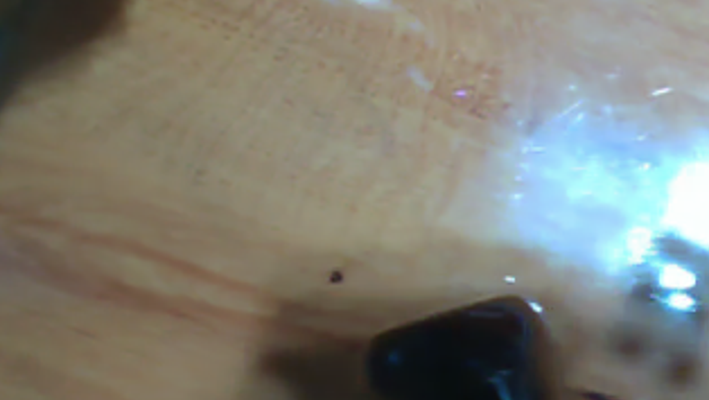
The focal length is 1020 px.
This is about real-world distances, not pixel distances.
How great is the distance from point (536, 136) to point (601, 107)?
2.2 cm

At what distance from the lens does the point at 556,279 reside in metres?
0.33

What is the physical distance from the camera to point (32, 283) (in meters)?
0.35

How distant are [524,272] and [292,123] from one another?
3.57 inches

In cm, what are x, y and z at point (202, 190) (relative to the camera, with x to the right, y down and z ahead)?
(-5.1, -0.3, 34.3)

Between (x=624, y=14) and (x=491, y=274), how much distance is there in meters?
0.09

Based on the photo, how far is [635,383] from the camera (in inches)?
12.62

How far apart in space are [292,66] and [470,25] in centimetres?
6.0

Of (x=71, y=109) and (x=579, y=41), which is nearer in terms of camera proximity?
(x=579, y=41)

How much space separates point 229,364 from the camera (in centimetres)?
33.8

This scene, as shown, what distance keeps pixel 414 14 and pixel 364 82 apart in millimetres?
27

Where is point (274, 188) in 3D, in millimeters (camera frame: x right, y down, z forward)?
(-27, -4, 340)

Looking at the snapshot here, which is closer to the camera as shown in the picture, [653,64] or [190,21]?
[653,64]

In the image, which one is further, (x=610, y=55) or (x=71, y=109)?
(x=71, y=109)

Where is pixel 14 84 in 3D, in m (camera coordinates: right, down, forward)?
(-0.118, -0.040, 0.355)

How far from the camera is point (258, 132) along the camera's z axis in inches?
13.46

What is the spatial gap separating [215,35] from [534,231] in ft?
0.41

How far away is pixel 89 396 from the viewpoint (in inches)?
13.55

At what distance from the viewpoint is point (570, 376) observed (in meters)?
0.32

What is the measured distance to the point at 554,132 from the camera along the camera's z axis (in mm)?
329

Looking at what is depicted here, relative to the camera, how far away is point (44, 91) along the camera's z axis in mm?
353
